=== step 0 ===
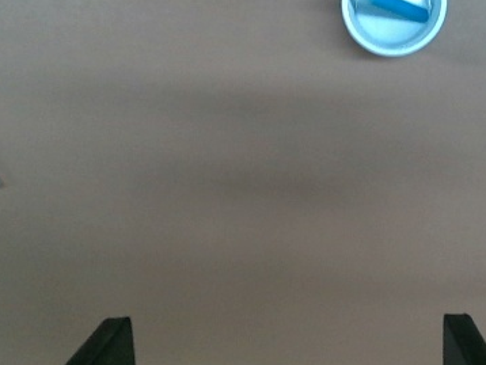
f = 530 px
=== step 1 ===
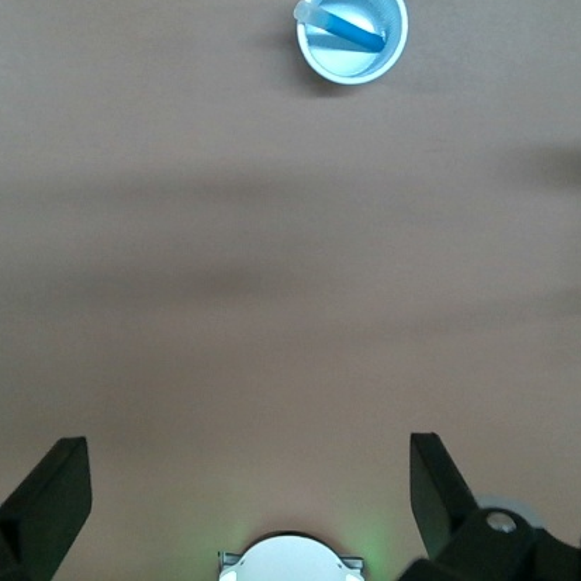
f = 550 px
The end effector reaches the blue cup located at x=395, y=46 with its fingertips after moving four inches right, seven inches up and twelve inches forward.
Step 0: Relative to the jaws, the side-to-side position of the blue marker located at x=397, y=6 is three inches right.
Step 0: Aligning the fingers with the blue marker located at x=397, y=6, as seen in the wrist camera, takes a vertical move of five inches up.
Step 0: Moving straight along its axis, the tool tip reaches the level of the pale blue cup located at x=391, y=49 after thirteen inches.
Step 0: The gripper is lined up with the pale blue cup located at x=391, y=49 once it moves three inches right and four inches up.
